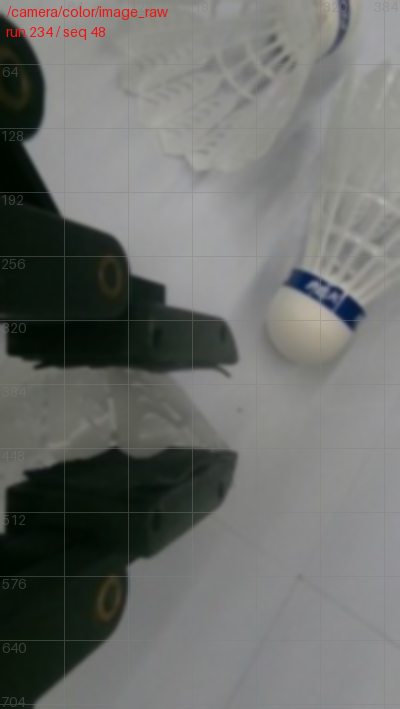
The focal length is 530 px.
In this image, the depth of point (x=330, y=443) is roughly 16.6 cm.
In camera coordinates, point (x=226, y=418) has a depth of 15.9 cm.
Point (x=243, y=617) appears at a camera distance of 15.1 cm.
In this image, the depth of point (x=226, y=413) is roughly 15.9 cm.
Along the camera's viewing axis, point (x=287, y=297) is 15.0 cm out.
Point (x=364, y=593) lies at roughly 16.1 cm from the camera.
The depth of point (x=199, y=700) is 14.4 cm.
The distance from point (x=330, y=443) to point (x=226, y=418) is 3.5 cm.
